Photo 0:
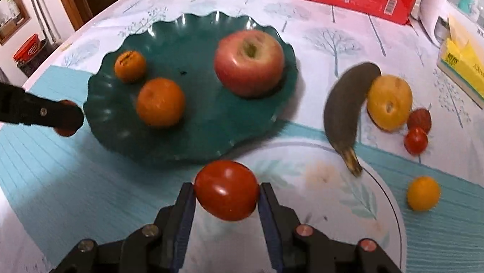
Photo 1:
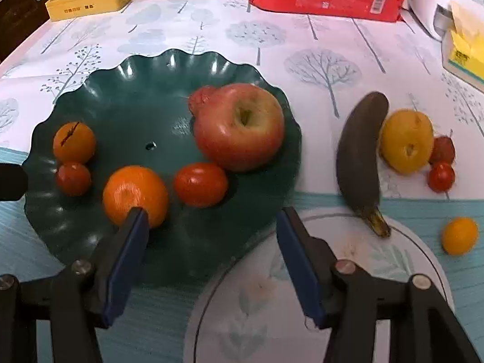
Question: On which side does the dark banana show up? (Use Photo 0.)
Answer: right

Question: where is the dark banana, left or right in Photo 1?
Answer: right

